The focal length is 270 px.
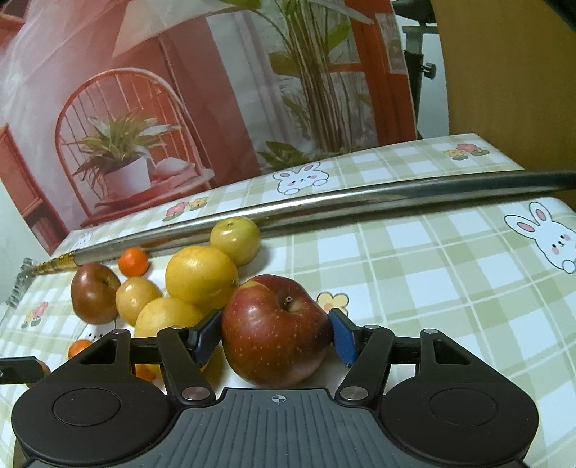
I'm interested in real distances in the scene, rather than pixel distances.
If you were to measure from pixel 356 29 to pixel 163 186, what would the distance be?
58.7 centimetres

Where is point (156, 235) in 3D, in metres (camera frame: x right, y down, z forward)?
(-0.147, -0.020, 0.307)

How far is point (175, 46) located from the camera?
1.349ft

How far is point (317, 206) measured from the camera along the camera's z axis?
253mm

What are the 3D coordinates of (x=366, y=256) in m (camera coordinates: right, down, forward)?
(0.075, 0.004, 0.217)

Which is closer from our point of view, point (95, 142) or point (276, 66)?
point (276, 66)

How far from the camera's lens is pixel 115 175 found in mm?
594

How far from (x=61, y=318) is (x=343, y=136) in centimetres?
63.7

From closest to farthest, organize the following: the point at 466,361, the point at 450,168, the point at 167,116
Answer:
the point at 466,361 < the point at 450,168 < the point at 167,116

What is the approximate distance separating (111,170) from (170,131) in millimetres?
203

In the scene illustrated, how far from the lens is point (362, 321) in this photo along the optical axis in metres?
0.17

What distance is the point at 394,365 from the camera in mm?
129

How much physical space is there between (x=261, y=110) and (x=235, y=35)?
183 mm

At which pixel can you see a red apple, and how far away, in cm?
[275,331], 11.3 cm

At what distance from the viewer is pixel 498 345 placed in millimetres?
121

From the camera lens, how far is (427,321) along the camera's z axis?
0.16 metres

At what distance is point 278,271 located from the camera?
0.24m

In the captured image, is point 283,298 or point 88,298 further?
point 88,298
